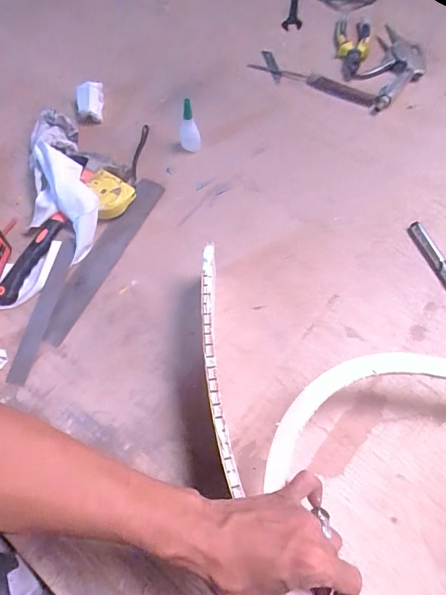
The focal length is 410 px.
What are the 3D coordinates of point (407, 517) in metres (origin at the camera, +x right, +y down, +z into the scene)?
(0.205, 0.245, 0.457)

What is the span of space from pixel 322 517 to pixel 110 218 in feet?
1.540

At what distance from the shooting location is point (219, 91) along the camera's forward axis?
672 millimetres

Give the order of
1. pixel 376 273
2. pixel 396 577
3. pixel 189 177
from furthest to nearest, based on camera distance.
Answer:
pixel 189 177, pixel 376 273, pixel 396 577

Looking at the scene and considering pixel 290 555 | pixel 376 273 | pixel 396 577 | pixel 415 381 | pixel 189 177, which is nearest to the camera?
pixel 290 555

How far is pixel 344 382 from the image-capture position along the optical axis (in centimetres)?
42.7

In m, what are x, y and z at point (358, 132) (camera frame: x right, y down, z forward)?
(0.214, -0.261, 0.650)

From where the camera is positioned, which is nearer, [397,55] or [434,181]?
[434,181]

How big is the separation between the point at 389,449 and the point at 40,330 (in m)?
0.458

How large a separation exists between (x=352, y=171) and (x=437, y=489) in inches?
17.32

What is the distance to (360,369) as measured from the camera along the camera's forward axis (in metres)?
0.432

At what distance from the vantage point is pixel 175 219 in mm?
604

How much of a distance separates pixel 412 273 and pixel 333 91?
1.105 ft

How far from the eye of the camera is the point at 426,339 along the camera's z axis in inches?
21.04

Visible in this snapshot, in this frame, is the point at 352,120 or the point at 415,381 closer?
the point at 415,381

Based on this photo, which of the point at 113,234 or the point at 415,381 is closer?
the point at 415,381

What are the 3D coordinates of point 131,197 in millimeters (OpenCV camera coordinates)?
(-135, -146, 603)

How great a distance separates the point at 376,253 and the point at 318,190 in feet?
0.412

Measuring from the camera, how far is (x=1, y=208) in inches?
24.42

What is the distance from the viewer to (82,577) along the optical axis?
1.414ft

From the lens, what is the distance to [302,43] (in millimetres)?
748

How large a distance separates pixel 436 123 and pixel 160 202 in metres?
0.462

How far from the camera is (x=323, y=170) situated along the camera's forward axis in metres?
0.621
